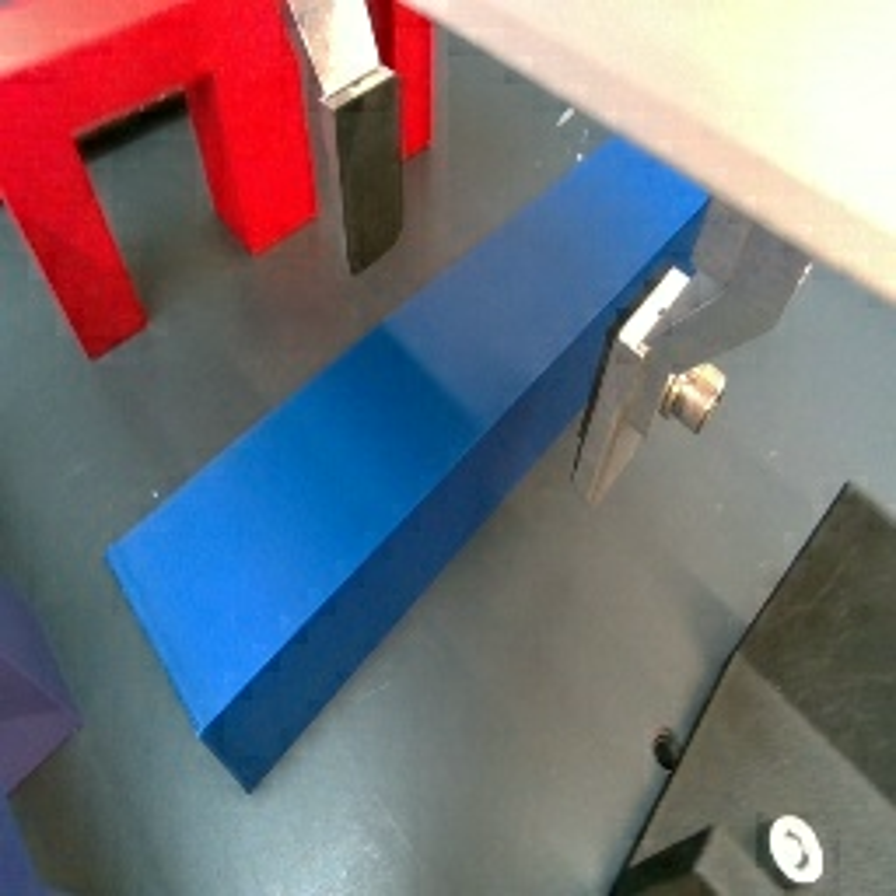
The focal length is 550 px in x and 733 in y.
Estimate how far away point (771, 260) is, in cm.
8.4
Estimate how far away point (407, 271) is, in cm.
20.7
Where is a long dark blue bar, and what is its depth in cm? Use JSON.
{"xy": [285, 561], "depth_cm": 11.0}
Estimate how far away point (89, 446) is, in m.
0.165
